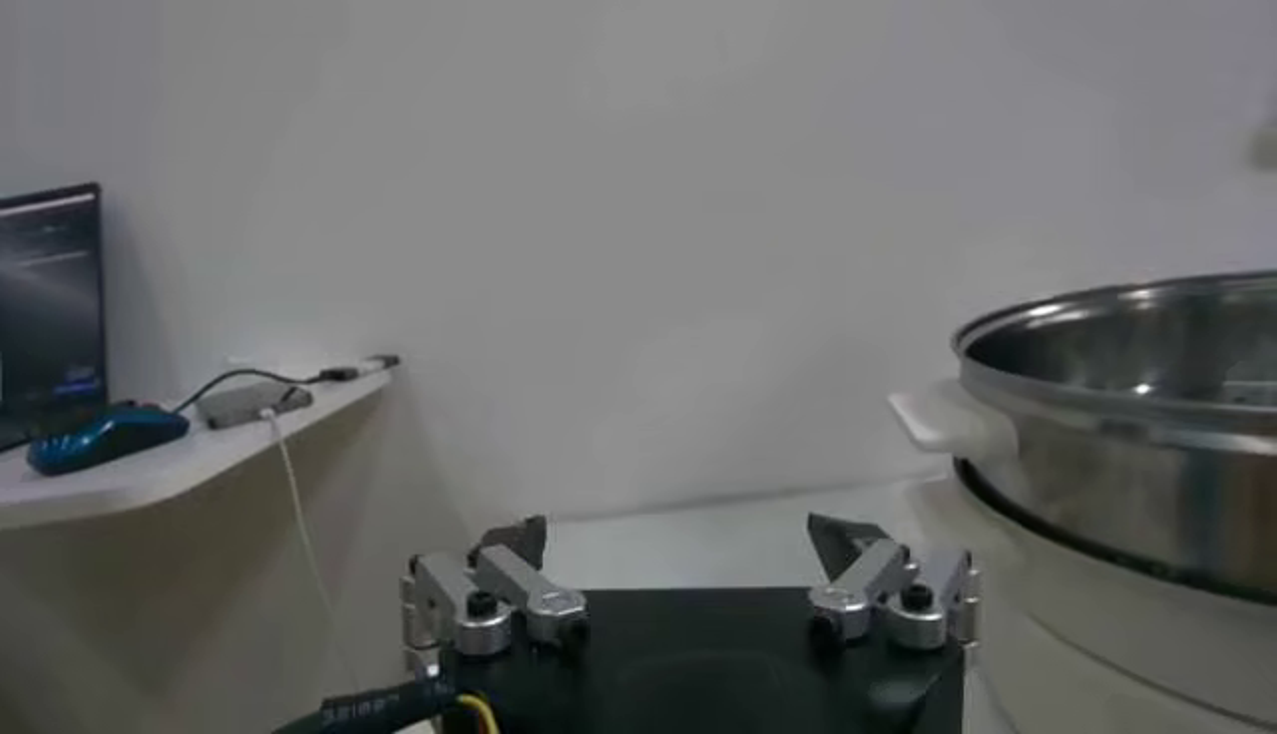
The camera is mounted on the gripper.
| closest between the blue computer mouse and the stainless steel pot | The stainless steel pot. |
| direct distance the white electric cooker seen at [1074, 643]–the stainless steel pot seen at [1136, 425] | 4.8 inches. |
